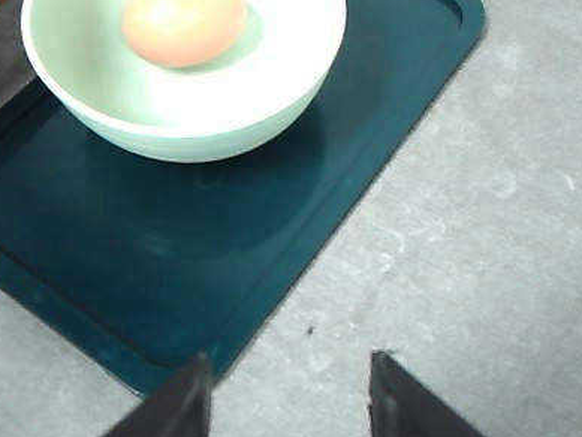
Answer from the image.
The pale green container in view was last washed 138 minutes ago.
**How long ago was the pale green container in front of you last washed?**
It was last washed 138 minutes ago.

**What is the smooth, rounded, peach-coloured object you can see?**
An egg.

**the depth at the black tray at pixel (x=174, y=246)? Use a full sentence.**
Seen from the camera, the black tray at pixel (x=174, y=246) lies at a depth of 29.8 centimeters.

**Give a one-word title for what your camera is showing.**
Breakfast

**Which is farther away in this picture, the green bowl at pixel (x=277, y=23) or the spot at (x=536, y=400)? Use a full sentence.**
Of the green bowl at pixel (x=277, y=23) and the spot at (x=536, y=400), the camera is farther from the green bowl at pixel (x=277, y=23).

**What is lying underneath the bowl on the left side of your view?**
It is a dark teal tray with a raised rim.

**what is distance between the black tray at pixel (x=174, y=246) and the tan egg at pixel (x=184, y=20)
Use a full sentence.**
The black tray at pixel (x=174, y=246) and the tan egg at pixel (x=184, y=20) sit about 10.3 centimeters from each other.

